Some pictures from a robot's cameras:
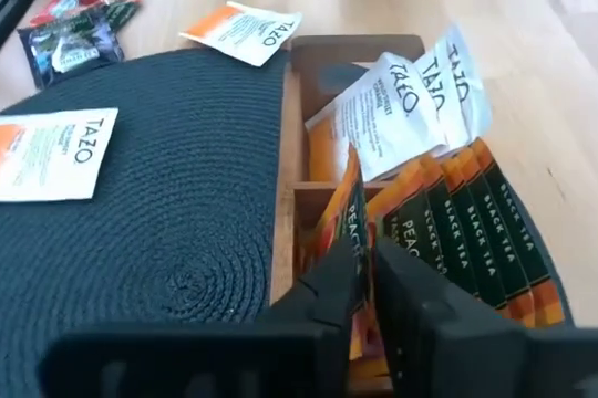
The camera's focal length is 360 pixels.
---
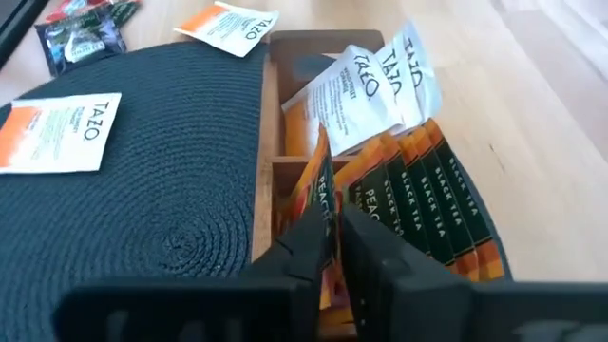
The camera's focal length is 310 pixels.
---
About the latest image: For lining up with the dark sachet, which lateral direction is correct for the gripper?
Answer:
Left.
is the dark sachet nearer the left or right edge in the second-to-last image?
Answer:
Left.
